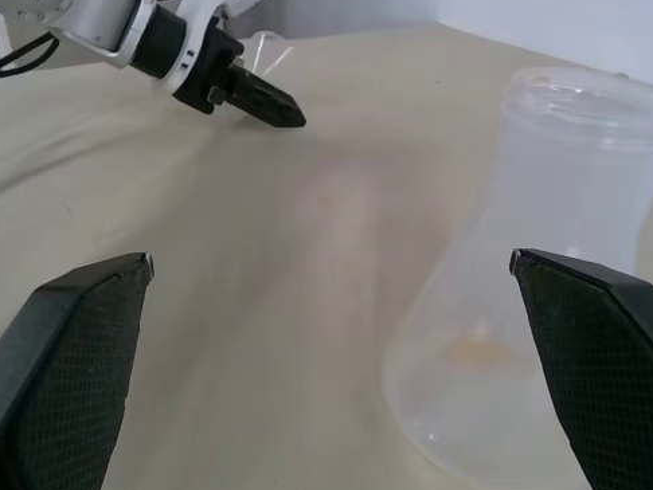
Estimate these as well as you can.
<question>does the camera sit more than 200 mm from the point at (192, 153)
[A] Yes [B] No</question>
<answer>A</answer>
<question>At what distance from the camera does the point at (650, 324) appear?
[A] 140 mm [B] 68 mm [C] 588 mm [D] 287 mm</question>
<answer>B</answer>
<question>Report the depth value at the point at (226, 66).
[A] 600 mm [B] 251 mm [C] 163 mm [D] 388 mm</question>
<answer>D</answer>
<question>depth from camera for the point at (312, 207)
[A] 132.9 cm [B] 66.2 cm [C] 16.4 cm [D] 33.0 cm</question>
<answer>D</answer>
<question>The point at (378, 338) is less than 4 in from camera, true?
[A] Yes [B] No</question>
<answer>B</answer>
